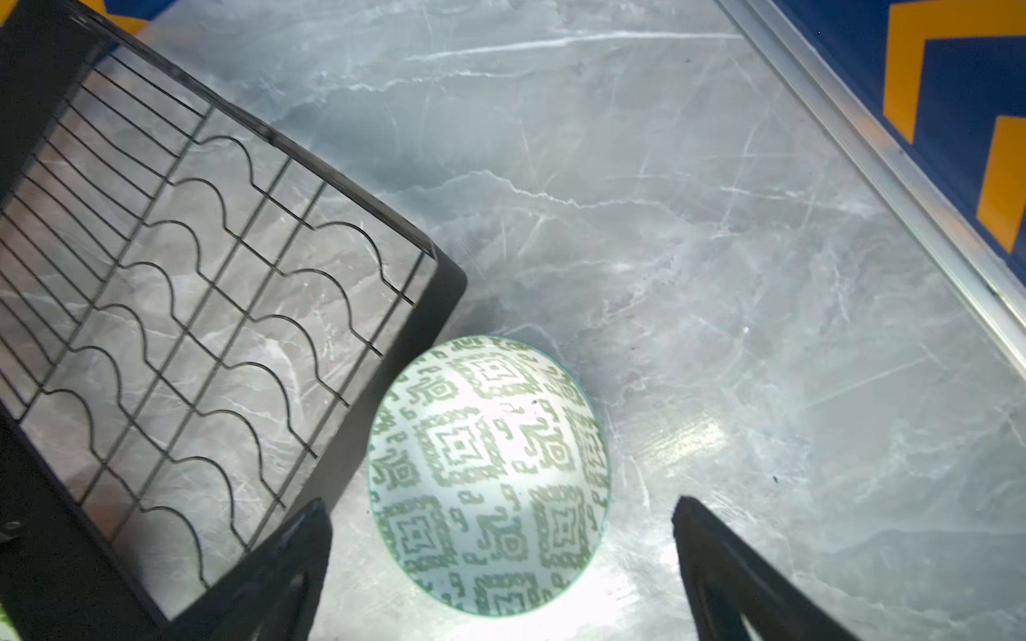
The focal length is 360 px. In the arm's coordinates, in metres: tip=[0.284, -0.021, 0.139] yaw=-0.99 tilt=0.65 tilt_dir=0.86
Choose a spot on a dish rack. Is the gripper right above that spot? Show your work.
Dish rack: at (222, 297)
Where the gripper would land: (538, 454)
Offset right in the picture ≈ -0.249 m
Offset up in the picture ≈ 0.088 m
Picture right, in the arm's axes = (cos(yaw), sin(yaw)) = (cos(-0.99), sin(-0.99)) = (0.549, -0.836)
Picture up, in the arm's axes = (-sin(yaw), cos(yaw)) = (0.836, 0.549)
Move = offset right × picture right + offset up × picture up = -0.249 × (0.549, -0.836) + 0.088 × (0.836, 0.549) = (-0.063, 0.256) m
New position = tip + move = (0.284, -0.021) + (-0.063, 0.256) = (0.221, 0.235) m
Length of the move = √((-0.063)² + 0.256²) = 0.264 m
Lined up (within 0.02 m)? 0.264 ≥ 0.02, so no
